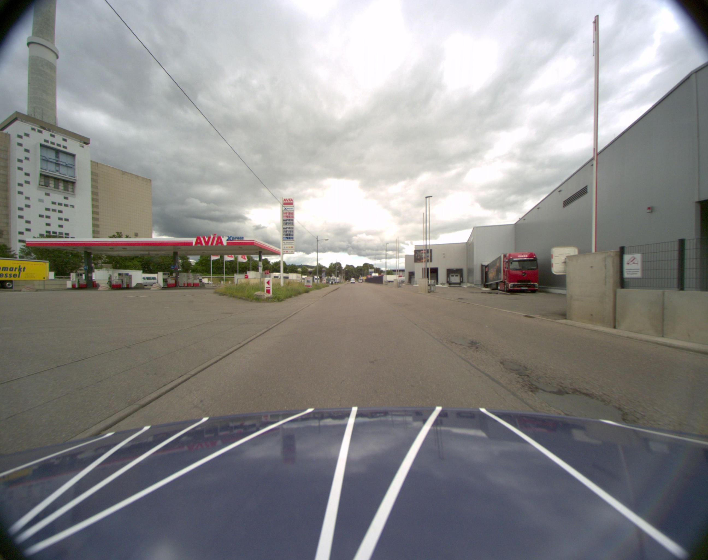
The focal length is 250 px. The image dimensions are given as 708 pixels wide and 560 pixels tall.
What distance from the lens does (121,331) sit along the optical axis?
306 inches

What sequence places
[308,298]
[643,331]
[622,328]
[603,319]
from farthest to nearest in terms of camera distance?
[308,298], [603,319], [622,328], [643,331]

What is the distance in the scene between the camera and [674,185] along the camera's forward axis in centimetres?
1078

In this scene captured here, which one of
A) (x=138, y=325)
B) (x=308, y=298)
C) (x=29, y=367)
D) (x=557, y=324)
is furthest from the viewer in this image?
(x=308, y=298)

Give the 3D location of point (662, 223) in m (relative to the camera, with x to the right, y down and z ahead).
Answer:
(14.07, -2.70, 11.38)

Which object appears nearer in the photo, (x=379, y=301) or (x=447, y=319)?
(x=447, y=319)

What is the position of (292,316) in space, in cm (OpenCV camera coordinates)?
(-288, 152, 1133)

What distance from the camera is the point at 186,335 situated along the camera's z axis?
23.5 feet

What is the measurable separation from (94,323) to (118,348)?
546 centimetres

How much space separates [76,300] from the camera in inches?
656

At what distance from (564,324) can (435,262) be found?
171ft

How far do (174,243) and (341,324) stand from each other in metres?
25.7

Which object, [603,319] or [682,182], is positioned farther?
[682,182]

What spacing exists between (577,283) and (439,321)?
4231 mm

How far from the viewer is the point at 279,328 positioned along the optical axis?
8.77 m

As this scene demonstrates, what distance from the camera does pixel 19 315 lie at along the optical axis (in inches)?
442

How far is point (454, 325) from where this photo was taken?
8061mm

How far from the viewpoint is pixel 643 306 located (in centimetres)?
589

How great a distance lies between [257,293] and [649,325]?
17115mm

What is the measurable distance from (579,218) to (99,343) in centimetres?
2752

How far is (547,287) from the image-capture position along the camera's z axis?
76.2 ft

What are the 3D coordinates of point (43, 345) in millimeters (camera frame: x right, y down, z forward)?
(-7752, 1553, 6171)

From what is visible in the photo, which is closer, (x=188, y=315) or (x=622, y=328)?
(x=622, y=328)
